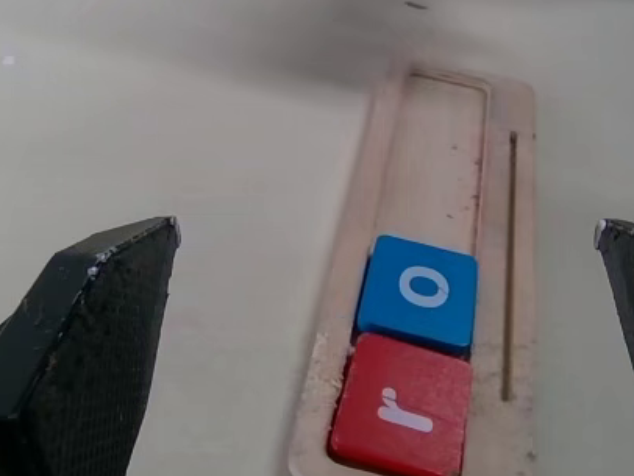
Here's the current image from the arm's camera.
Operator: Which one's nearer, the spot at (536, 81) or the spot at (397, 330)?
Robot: The spot at (397, 330)
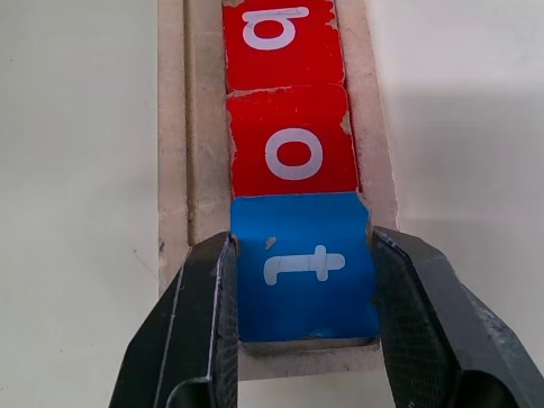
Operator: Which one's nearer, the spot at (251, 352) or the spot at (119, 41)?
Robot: The spot at (251, 352)
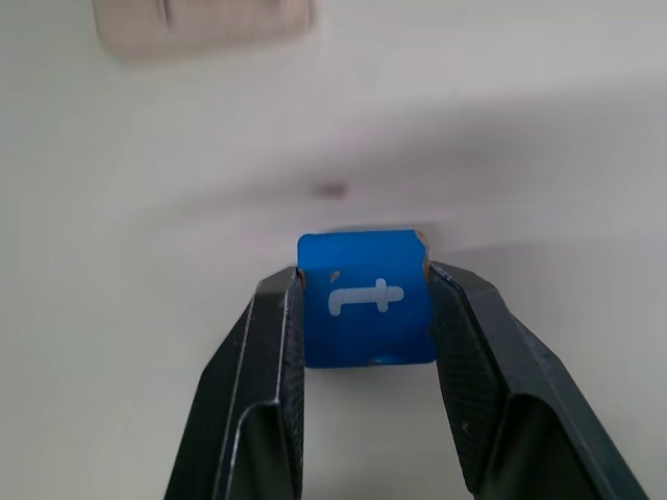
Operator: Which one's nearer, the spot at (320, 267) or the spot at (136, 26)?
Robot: The spot at (320, 267)
